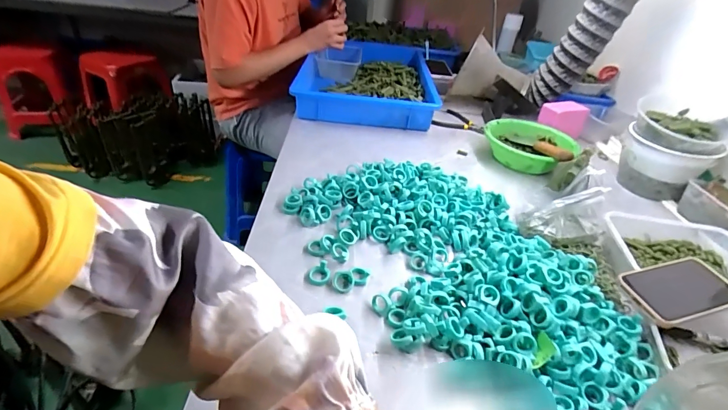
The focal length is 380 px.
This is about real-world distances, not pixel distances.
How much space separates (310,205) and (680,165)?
0.723 metres

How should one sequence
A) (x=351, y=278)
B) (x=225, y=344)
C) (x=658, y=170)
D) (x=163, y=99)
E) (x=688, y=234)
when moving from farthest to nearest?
(x=163, y=99) > (x=658, y=170) > (x=688, y=234) > (x=351, y=278) > (x=225, y=344)

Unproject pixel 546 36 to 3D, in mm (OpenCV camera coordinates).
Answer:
(703, -649, 1459)

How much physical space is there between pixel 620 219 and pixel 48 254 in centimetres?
76.8

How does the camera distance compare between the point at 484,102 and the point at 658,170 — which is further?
the point at 484,102

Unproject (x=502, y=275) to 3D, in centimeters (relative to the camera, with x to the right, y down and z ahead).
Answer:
(18.2, 9.2, 49.6)

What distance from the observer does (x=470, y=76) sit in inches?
42.14

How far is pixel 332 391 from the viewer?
0.245m

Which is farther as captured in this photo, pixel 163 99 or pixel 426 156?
pixel 163 99

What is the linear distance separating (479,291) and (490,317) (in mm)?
41

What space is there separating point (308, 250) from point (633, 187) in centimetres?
72.1

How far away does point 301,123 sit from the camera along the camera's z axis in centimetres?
95.4

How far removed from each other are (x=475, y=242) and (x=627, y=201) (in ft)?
1.425

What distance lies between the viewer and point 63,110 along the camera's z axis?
1.985 metres

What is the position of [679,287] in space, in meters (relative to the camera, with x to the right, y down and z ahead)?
(0.540, 0.141, 0.646)

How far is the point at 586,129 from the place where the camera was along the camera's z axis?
1008 millimetres

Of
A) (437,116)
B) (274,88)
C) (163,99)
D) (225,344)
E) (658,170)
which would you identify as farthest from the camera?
(163,99)

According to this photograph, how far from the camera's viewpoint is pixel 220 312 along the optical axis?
10.75 inches

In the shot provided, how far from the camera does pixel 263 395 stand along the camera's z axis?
0.265m

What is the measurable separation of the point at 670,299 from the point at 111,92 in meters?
2.529

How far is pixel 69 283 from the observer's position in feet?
0.750

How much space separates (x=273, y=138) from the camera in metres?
1.242

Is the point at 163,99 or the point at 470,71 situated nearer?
the point at 470,71
